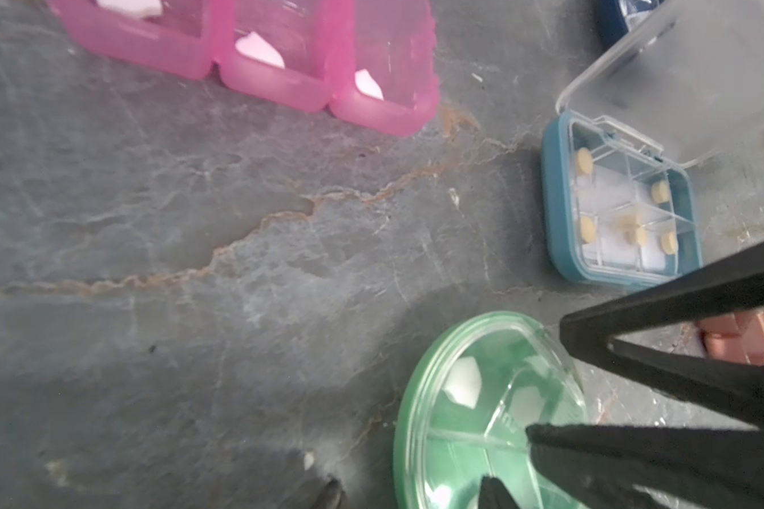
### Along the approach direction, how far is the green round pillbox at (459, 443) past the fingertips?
0.021 m.

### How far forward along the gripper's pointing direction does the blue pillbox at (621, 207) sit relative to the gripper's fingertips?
0.122 m.

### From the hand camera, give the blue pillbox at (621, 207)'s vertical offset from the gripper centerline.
0.030 m up.

